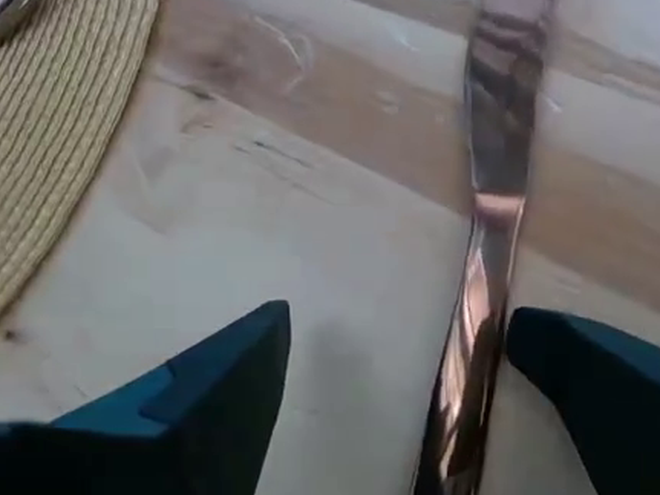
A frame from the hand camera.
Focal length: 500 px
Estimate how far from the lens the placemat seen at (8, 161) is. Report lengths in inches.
6.2 inches.
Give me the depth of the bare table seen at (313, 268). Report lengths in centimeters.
11.5 centimeters.
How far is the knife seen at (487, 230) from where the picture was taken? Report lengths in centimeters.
10.2 centimeters.
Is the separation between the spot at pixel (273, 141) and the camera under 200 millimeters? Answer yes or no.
Yes.
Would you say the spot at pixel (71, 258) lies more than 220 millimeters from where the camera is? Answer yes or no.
No.
